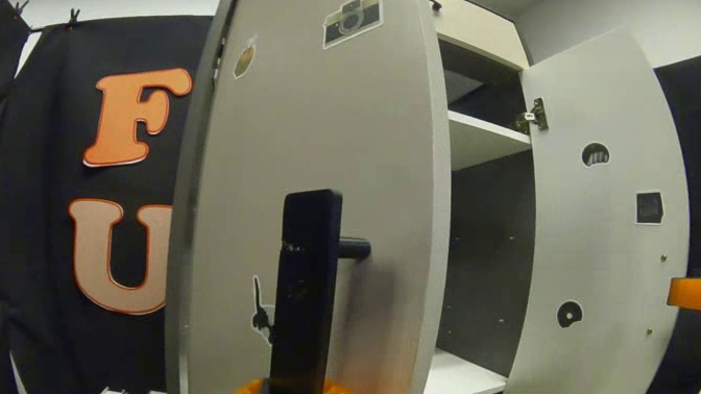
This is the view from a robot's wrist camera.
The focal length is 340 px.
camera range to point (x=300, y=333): 10.4 cm
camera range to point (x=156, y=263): 65.8 cm
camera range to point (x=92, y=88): 68.0 cm
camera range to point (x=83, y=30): 70.4 cm
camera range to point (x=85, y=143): 64.7 cm
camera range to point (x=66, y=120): 64.2 cm
